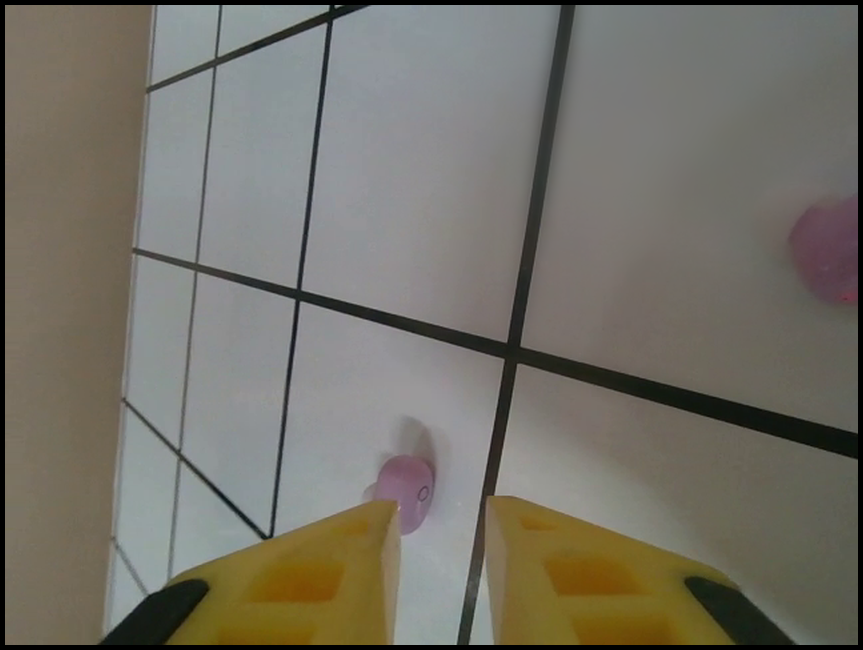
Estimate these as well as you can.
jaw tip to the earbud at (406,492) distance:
5.0 centimeters.
